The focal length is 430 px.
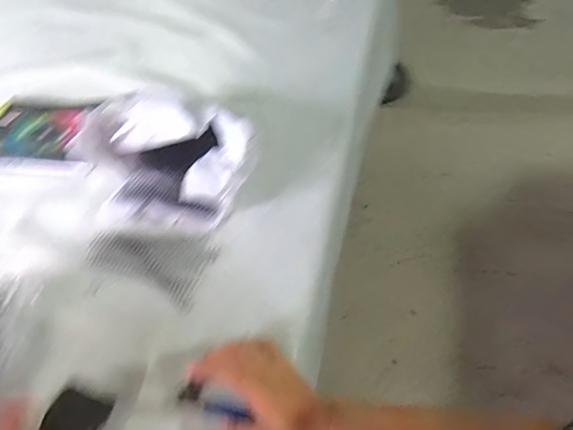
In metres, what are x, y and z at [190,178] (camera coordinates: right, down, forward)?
(-0.108, -0.041, 0.484)

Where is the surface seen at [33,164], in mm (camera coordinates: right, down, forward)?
(-377, -76, 641)

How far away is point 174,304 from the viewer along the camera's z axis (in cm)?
48.9

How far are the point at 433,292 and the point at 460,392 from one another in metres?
0.268

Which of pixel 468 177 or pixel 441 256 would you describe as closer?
pixel 441 256

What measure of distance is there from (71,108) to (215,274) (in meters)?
0.419

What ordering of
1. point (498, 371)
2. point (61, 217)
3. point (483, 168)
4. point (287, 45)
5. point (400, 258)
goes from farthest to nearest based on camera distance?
point (483, 168)
point (400, 258)
point (498, 371)
point (287, 45)
point (61, 217)

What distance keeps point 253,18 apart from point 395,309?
2.875 ft

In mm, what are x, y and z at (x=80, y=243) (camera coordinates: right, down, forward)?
(-260, 35, 546)

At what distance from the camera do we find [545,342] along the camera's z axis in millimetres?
1163

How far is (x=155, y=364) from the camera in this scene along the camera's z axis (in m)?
0.454

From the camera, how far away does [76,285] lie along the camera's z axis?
511 mm

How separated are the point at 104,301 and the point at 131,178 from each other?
17.7 centimetres

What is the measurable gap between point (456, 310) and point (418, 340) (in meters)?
0.139

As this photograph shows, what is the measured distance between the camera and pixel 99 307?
0.496 meters

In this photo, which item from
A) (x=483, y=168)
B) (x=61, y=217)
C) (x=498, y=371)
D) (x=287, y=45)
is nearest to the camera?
(x=61, y=217)

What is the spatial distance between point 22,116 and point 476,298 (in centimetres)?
119.5

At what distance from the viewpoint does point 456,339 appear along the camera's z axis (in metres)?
1.204

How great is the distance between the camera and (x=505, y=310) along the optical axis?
1234mm

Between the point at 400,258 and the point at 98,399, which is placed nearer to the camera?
the point at 98,399

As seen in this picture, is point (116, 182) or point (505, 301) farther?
point (505, 301)

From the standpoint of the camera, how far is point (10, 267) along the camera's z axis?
1.723ft

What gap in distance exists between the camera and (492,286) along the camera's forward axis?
1.273m
